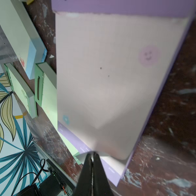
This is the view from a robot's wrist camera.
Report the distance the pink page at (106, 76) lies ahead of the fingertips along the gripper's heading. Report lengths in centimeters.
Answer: Approximately 1.0 centimetres.
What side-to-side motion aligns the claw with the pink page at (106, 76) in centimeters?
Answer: 1.0 centimetres to the right.
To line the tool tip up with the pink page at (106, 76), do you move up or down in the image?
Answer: Up.
